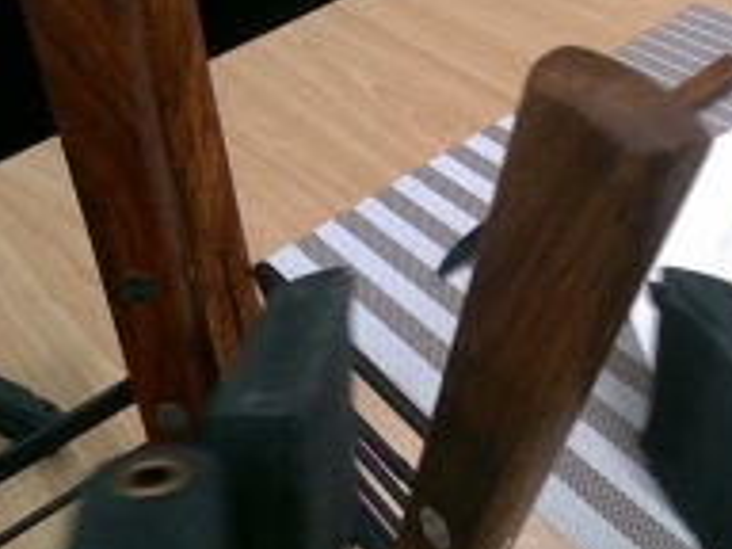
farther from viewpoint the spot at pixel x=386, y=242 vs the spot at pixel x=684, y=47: spot at pixel x=684, y=47
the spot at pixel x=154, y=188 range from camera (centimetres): 14.2
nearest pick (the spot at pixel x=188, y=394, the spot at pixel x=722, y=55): spot at pixel x=188, y=394
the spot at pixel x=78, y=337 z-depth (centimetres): 36.4
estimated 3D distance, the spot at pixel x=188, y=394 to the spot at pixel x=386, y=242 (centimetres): 22.7
